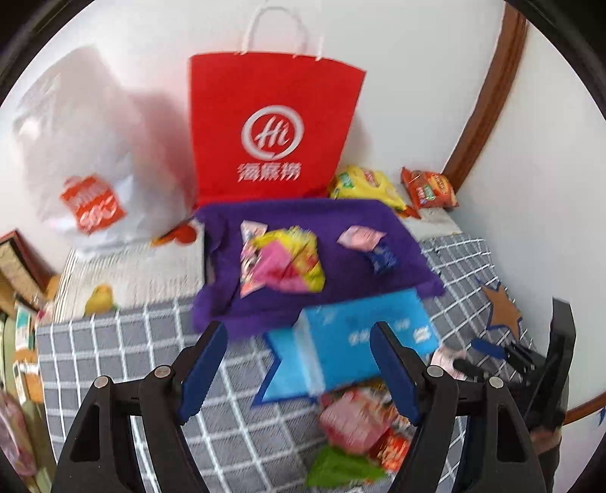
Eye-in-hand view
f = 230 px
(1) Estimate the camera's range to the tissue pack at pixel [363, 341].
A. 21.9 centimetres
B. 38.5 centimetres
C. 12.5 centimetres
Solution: A. 21.9 centimetres
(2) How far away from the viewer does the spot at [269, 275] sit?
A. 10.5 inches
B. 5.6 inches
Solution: A. 10.5 inches
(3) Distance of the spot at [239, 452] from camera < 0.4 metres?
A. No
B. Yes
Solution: B. Yes
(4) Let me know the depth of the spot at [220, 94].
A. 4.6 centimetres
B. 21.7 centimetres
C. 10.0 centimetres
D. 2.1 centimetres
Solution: B. 21.7 centimetres
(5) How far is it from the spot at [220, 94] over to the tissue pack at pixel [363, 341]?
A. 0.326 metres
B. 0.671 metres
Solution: A. 0.326 metres
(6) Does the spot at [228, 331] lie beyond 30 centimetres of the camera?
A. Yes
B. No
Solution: B. No
